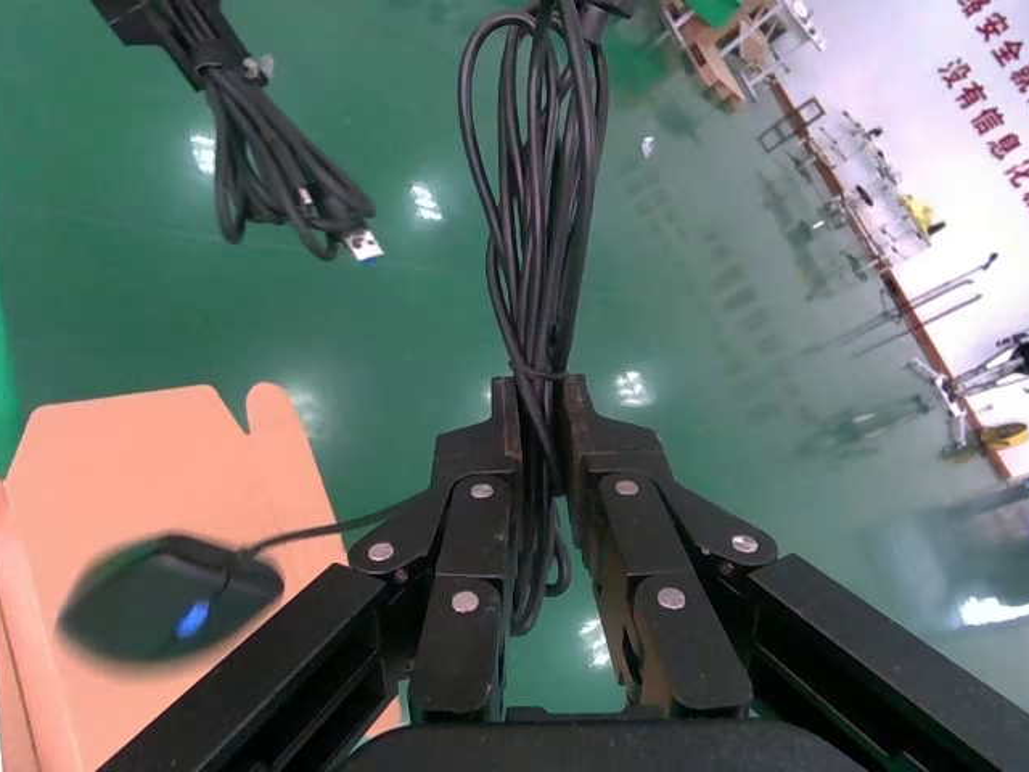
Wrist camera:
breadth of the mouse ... 3 inches
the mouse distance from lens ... 20 inches
